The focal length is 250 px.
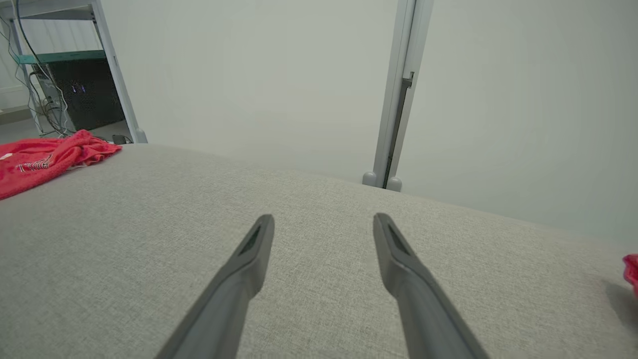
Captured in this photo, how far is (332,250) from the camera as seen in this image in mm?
240

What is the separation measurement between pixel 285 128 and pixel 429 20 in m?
0.45

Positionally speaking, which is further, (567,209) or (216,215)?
(567,209)

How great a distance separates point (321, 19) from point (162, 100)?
2.214ft

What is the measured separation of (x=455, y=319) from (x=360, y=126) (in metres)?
0.66

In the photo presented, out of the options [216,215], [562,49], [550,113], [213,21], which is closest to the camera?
[216,215]

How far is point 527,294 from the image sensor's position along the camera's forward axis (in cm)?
20.4

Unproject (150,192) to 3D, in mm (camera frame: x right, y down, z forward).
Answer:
(-224, -10, 326)

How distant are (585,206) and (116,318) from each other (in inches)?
33.71

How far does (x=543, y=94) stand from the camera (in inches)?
19.10

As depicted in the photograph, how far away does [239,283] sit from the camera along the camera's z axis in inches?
2.91

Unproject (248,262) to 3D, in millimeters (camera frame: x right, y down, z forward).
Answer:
(-22, 20, 79)

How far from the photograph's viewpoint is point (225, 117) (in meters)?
0.83

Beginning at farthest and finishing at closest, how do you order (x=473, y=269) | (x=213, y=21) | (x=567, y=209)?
1. (x=213, y=21)
2. (x=567, y=209)
3. (x=473, y=269)

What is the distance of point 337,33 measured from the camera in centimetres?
58.3

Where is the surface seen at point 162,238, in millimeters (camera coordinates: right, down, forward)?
(-157, 38, 246)

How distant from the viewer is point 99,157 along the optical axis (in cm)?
41.9

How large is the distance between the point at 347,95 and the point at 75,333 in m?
0.65

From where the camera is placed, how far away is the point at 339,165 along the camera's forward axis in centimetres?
75.5

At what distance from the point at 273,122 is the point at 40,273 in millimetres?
650

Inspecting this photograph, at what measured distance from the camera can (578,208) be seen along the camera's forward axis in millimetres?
557

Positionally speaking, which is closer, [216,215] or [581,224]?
[216,215]
